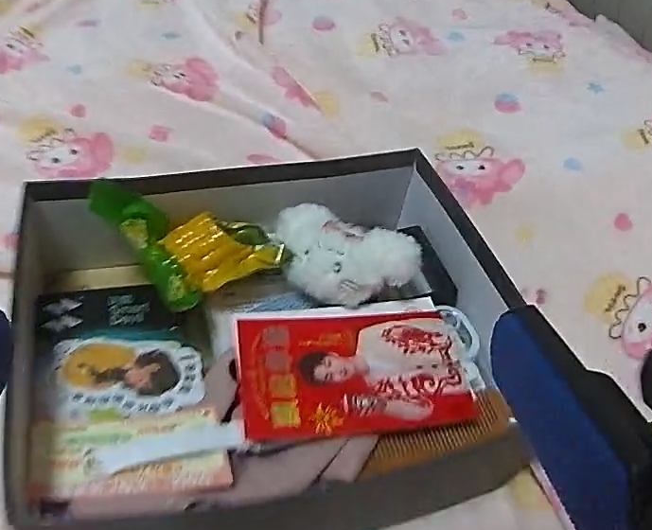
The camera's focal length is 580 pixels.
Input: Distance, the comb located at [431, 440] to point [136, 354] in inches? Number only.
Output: 7.6
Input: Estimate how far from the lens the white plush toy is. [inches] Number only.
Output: 15.9
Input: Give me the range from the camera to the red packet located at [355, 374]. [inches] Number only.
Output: 14.2
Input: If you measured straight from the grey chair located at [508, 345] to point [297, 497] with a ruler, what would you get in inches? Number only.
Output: Grey chair not visible
